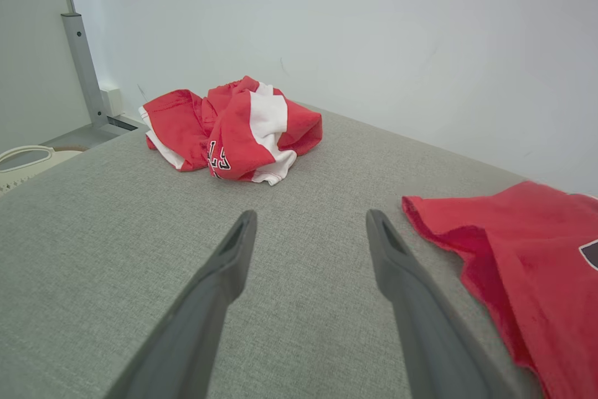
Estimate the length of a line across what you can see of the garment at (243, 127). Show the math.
Real size ≈ 21.9 cm
Endpoints: (140, 113), (320, 139)
Size in the image = √((320 − 140)² + (139 − 113)²) = 182 px
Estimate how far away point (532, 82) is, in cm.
49.4
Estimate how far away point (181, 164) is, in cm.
27.0
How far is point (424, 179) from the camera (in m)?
0.329
